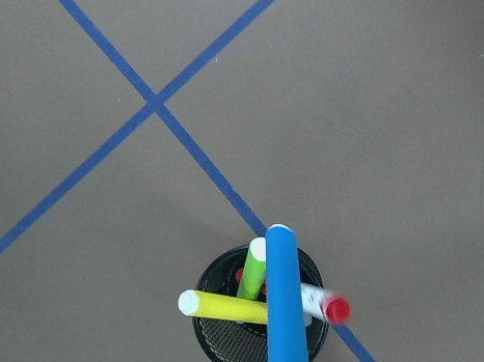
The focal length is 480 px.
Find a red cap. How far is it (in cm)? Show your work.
Position in the image: (339, 310)
Endpoints: (337, 297), (337, 323)
Size in the image = 323 - 297 = 26 px
Actual size ≈ 1.6 cm
Distance from the camera = focal length * actual size / size in the image = 480 * 1.6 / 26 = 29.5 cm
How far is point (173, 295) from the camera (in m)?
0.42
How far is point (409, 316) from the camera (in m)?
0.39
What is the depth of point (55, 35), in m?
0.43
